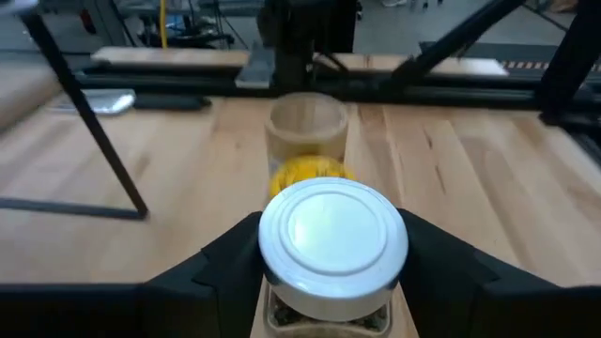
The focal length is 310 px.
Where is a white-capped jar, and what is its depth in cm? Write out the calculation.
Pixel: (332, 231)
Endpoints: (333, 177), (333, 320)
Apparent span = 320 − 177 = 143 px
True span ≈ 4.6 cm
Distance from the camera = focal length × true span ÷ apparent span = 310 × 4.6 ÷ 143 = 10.0 cm
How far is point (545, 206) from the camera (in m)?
0.303
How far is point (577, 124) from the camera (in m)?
0.413
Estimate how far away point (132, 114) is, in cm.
44.4
